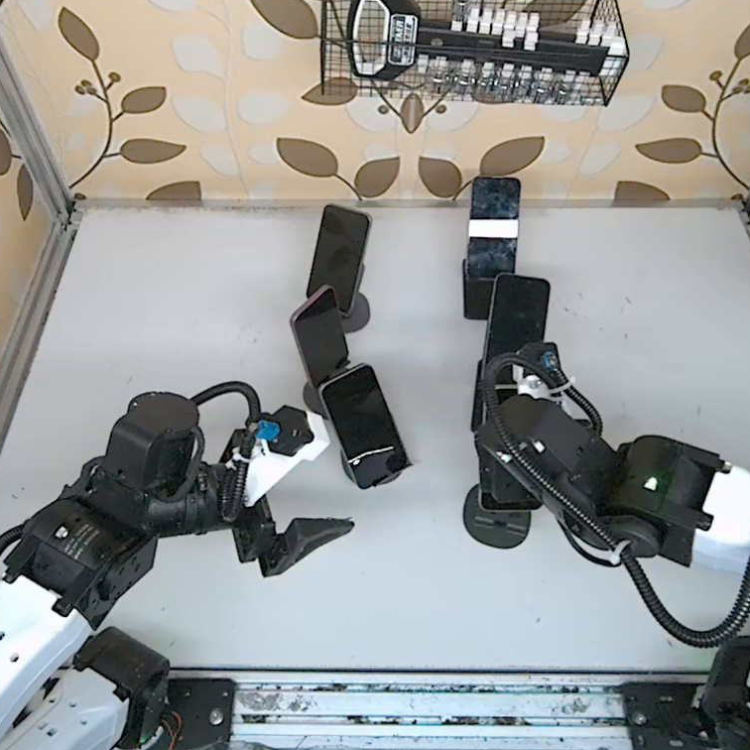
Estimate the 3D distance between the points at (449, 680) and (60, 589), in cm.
46.2
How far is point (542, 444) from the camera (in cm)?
54.2
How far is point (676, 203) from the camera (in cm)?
126.9
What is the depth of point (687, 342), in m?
1.064
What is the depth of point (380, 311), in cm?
109.9
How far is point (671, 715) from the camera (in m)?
0.748
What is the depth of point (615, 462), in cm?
58.1
